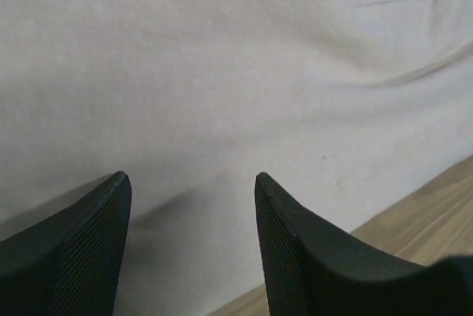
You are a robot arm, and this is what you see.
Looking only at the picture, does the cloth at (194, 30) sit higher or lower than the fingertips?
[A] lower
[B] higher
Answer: [B]
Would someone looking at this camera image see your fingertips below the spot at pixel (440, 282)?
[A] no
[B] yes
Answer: [A]
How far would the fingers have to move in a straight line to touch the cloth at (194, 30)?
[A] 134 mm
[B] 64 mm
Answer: [B]
